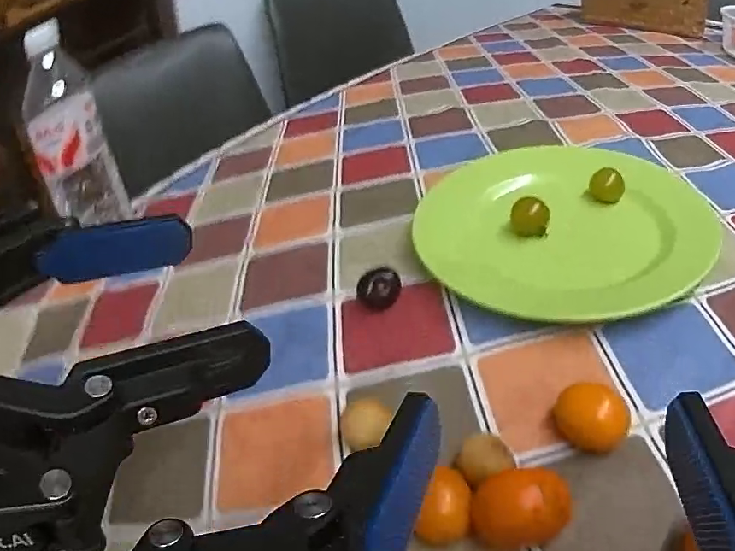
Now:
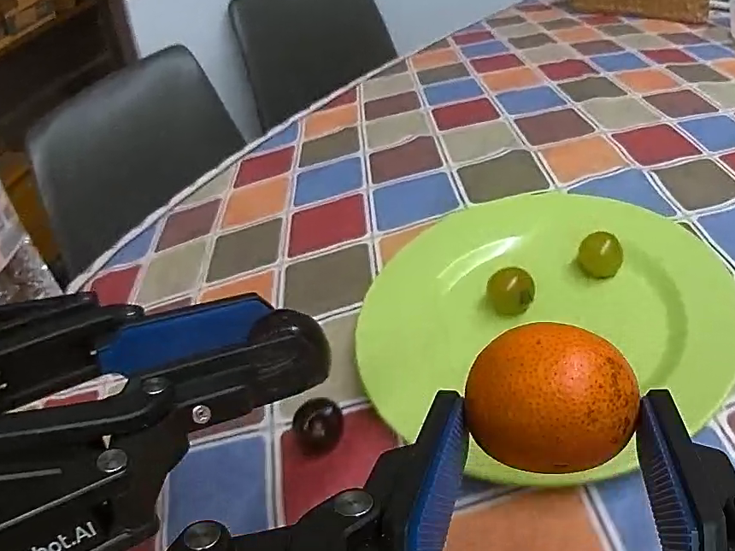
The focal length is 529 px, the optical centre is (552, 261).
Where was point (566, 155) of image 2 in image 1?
[578, 126]
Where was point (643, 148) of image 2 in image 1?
[642, 125]
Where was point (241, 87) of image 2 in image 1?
[272, 70]
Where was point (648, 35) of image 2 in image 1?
[648, 44]
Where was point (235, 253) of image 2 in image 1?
[290, 184]
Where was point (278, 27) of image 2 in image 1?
[309, 17]
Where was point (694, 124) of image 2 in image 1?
[685, 111]
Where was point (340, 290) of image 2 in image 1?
[391, 207]
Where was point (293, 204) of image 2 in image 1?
[342, 150]
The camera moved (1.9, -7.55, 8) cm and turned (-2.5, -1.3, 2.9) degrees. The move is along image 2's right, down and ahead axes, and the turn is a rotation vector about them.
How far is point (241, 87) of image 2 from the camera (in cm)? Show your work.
In image 1: (272, 70)
Lens distortion: too large to triangulate
Depth by eye ≈ 94.4 cm
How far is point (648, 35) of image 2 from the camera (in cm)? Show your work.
In image 1: (648, 44)
Lens distortion: too large to triangulate
Depth by eye ≈ 76.9 cm
